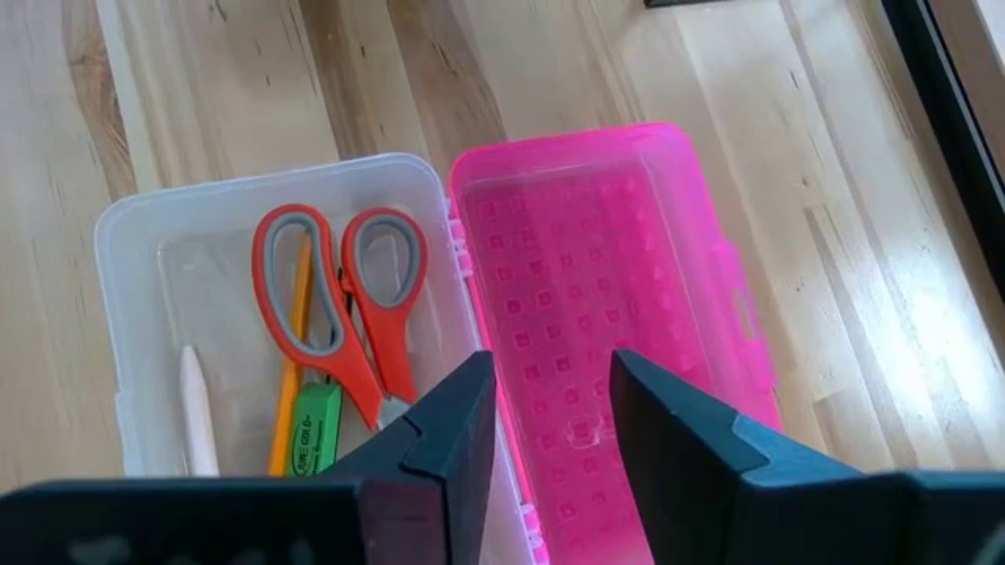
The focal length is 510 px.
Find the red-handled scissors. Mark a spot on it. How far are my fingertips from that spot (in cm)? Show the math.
Where the fingertips would meet: pixel (561, 372), depth ~ 10.9 cm
Red-handled scissors: pixel (339, 360), depth ~ 21.6 cm
Forward = object depth - fingertip depth = 21.6 - 10.9 = 10.7 cm
Right of the fingertips ~ -8.3 cm
Down from the fingertips ~ 1.3 cm
Distance = sqrt(forward**2 + right**2 + down**2) = sqrt(10.7**2 + (-8.3)**2 + 1.3**2) = 13.6 cm
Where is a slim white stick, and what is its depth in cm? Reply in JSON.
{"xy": [200, 422], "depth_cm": 21.4}
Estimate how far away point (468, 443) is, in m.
0.07
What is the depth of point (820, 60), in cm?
35.9
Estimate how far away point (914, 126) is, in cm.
37.1
